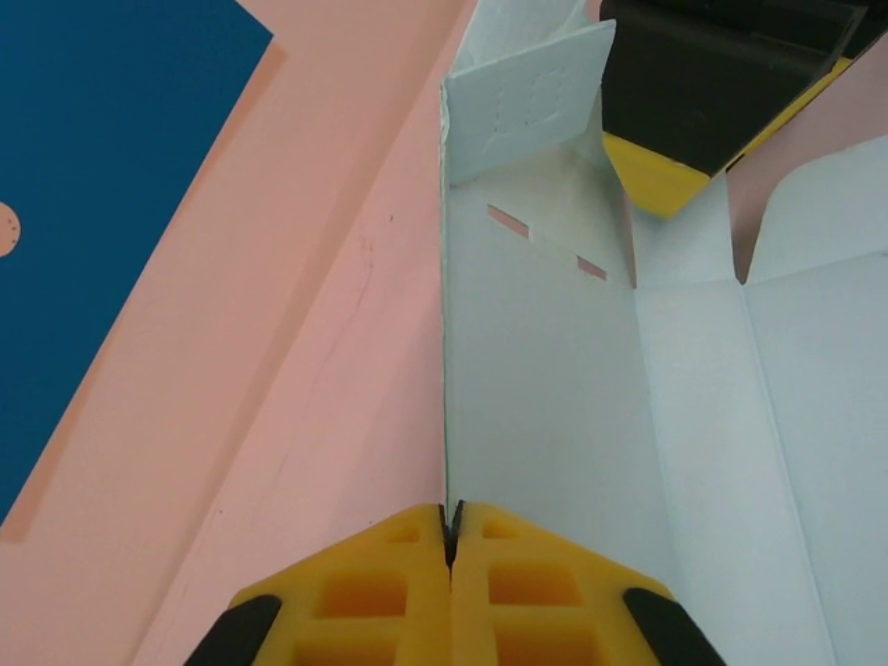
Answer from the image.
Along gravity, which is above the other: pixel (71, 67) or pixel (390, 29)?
pixel (71, 67)
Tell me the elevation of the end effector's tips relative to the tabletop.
roughly 14.8 centimeters
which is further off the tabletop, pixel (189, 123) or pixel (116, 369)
pixel (189, 123)
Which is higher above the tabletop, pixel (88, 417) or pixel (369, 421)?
pixel (88, 417)
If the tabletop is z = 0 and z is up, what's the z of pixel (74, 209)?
roughly 17.8 centimeters
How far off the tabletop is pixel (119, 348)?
roughly 11.3 centimeters
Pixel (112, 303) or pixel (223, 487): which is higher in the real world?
pixel (112, 303)
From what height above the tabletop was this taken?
roughly 22.4 centimeters
